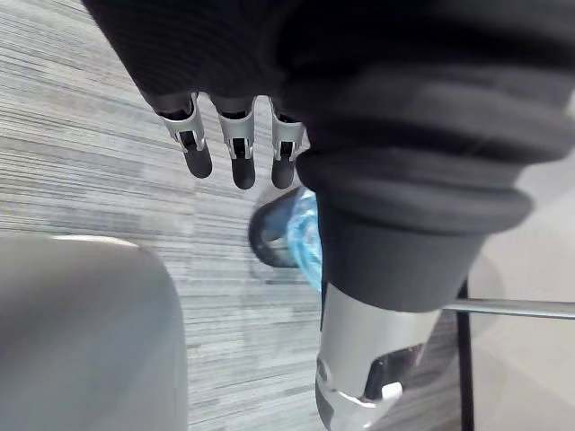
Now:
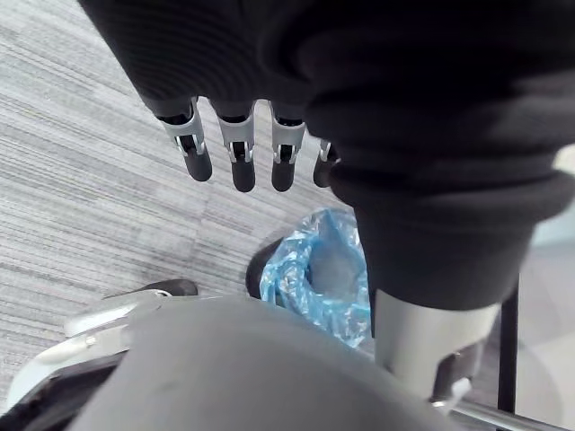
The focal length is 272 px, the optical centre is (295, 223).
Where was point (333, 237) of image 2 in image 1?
hidden
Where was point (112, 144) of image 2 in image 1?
[83, 129]
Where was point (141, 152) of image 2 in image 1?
[116, 133]
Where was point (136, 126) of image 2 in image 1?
[102, 104]
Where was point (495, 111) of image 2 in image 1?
on the gripper
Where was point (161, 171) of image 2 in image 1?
[144, 151]
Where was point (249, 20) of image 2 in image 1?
on the gripper
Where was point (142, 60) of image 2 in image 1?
on the gripper
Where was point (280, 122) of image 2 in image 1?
on the gripper
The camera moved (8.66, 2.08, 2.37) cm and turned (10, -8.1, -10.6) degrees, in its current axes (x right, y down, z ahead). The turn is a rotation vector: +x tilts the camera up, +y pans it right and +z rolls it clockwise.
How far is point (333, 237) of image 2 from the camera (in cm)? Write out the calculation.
Match in image 1: hidden, so can't triangulate
Depth ≈ 48.0 cm
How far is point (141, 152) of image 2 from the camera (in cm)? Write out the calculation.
Match in image 1: (116, 133)
Lens distortion: small
With the camera's turn undone = (116, 133) rotated by (-10, 8.1, 10.6) degrees = (186, 163)
Shift in x = 186 - 141 = 45 px
Pixels from centre = 186 - 295 = -109 px
Depth = (focal length * move right - pixels from centre * move ahead) / shift = (272 * 8.66 - (-109) * 2.37) / 45 = (2355.52 - (-258.33)) / 45 = 2613.85 / 45 = 58.1 cm
